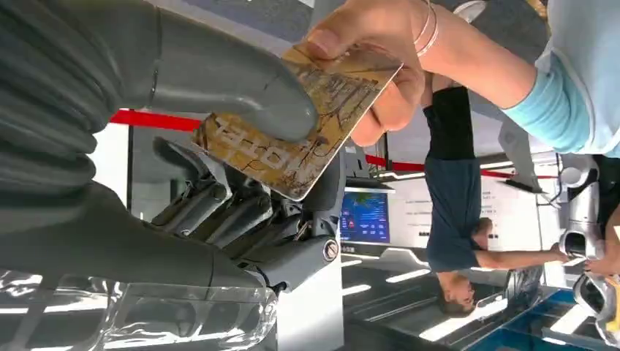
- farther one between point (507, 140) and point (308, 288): point (308, 288)
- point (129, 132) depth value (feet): 9.7
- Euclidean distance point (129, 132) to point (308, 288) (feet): 7.7
